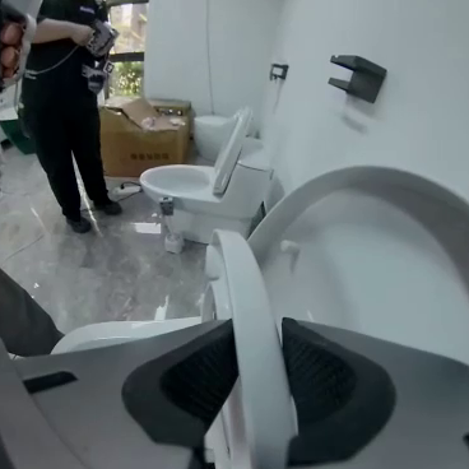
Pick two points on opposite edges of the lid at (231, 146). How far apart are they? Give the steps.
Actual span ≈ 43.9 cm
Opposite edges: (214, 192), (247, 108)
Apparent span = √((247 − 214)² + (192 − 108)²) = 90 px
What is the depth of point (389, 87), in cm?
36.5
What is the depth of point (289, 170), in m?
1.024
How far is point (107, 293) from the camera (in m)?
0.833
